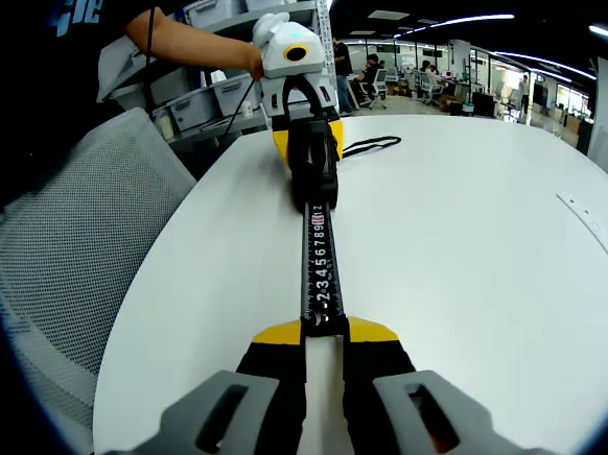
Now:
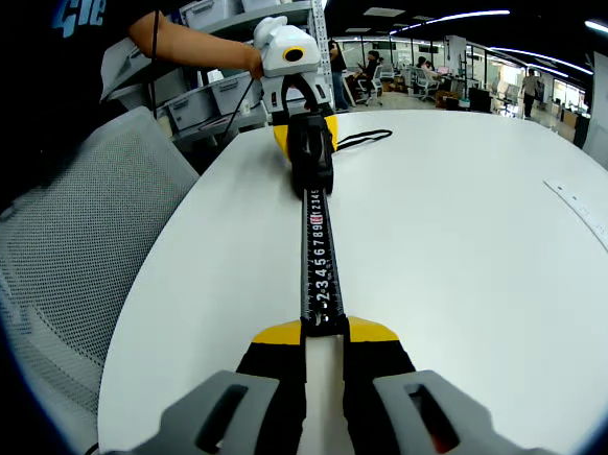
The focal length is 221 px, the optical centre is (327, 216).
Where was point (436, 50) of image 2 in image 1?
[440, 54]
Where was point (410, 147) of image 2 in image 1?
[417, 154]
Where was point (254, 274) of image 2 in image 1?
[250, 294]
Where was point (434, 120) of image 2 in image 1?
[440, 125]
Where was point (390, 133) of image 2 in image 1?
[398, 139]
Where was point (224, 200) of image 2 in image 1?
[220, 208]
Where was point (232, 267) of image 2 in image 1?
[227, 284]
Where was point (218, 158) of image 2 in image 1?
[217, 162]
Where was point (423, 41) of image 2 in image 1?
[427, 44]
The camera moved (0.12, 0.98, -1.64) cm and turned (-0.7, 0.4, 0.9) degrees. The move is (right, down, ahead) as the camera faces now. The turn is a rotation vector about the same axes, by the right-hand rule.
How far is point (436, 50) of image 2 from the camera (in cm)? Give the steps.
Match in image 1: (440, 54)
Lens distortion: too large to triangulate
Depth by eye ≈ 425.9 cm
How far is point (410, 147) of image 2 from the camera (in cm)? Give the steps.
Match in image 1: (417, 154)
Lens distortion: too large to triangulate
Depth by eye ≈ 33.4 cm
